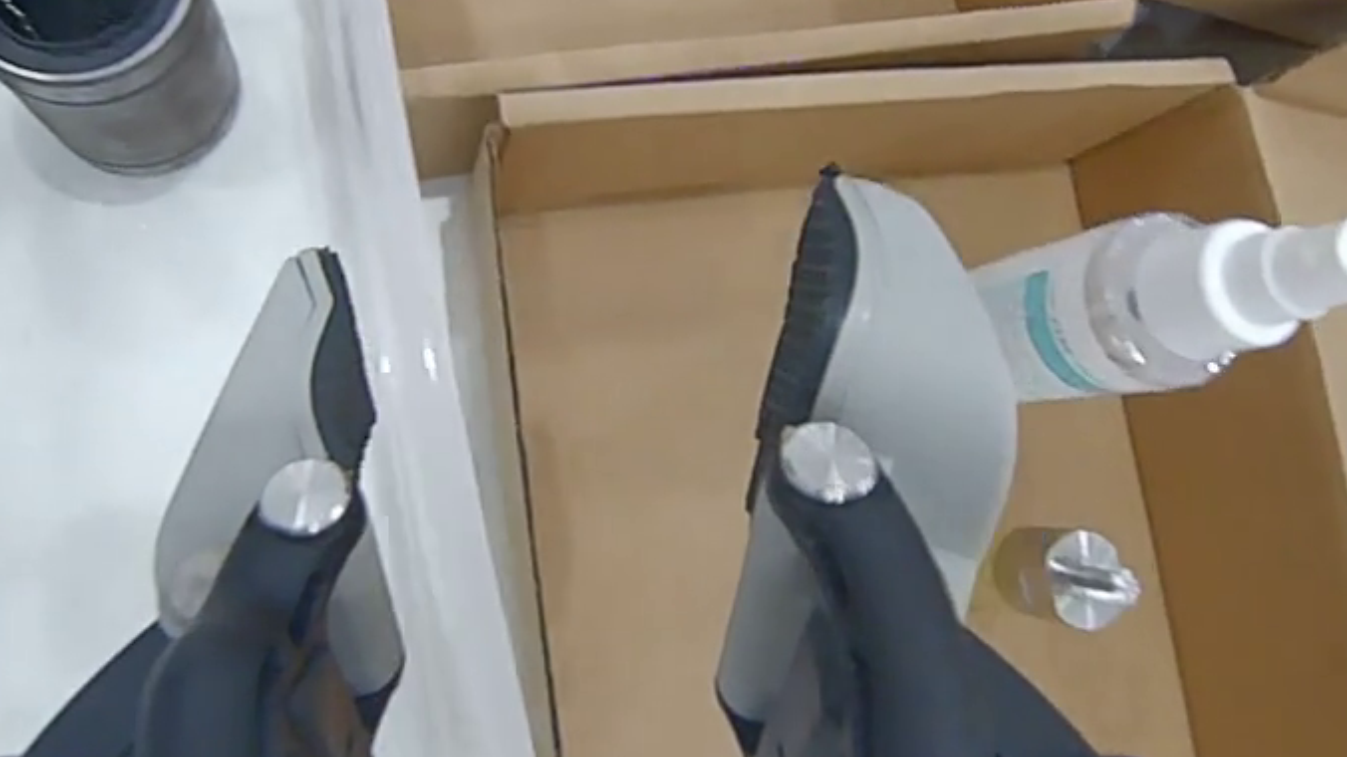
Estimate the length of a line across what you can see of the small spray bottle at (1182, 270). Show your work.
Real size ≈ 3.6 cm
Endpoints: (1164, 214), (1216, 374)
Size in the image = √((1216 - 1164)² + (374 - 214)²) = 168 px
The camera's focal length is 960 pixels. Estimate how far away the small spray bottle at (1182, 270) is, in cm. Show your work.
Depth = focal length · real size / size in the image = 960 · 3.6 / 168 = 20.6 cm
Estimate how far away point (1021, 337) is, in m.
0.23
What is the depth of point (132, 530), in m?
0.24
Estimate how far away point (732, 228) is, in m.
0.29
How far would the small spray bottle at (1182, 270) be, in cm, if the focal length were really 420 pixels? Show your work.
Depth = focal length · real size / size in the image = 420 · 3.6 / 168 = 9.0 cm
